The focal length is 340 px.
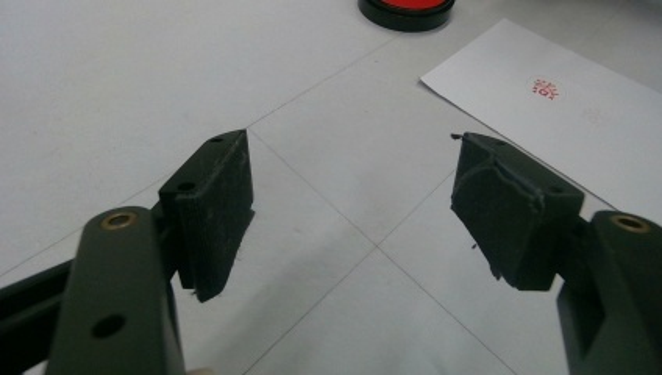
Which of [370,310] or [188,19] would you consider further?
[188,19]

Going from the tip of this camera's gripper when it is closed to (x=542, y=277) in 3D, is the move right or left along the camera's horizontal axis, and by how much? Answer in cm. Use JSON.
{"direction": "right", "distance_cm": 4.6}

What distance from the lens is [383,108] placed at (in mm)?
192

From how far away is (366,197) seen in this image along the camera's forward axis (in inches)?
6.25

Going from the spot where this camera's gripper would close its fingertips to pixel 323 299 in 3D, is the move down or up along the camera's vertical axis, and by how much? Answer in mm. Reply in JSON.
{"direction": "down", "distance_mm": 48}

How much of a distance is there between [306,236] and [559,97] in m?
0.176

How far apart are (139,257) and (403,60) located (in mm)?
198

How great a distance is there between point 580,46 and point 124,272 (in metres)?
0.297

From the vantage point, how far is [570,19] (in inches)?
9.95

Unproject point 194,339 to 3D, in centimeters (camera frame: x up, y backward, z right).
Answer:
(-5.5, -12.2, -5.0)

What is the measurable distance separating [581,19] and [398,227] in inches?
9.37

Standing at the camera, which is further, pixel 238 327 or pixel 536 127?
pixel 536 127

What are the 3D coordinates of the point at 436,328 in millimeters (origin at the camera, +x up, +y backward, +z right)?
(-53, -128, 40)

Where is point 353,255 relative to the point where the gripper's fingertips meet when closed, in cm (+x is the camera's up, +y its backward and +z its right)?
(-3.3, -3.5, 0.5)

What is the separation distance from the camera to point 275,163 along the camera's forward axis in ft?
0.549

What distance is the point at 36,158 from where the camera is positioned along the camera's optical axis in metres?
0.162

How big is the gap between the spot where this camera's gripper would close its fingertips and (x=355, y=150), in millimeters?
69

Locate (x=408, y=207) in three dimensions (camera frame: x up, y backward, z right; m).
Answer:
(-0.009, -0.157, 0.036)

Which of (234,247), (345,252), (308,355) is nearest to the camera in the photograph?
(234,247)

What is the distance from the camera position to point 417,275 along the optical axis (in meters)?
0.139

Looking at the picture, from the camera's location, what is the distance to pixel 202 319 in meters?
0.126

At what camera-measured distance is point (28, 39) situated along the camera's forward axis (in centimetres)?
21.1

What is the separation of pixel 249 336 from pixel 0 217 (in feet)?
0.396

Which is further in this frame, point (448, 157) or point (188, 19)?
point (188, 19)

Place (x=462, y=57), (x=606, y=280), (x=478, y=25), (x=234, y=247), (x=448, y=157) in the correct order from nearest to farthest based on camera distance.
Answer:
1. (x=606, y=280)
2. (x=234, y=247)
3. (x=448, y=157)
4. (x=462, y=57)
5. (x=478, y=25)

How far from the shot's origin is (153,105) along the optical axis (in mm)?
185

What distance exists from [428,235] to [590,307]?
8.3cm
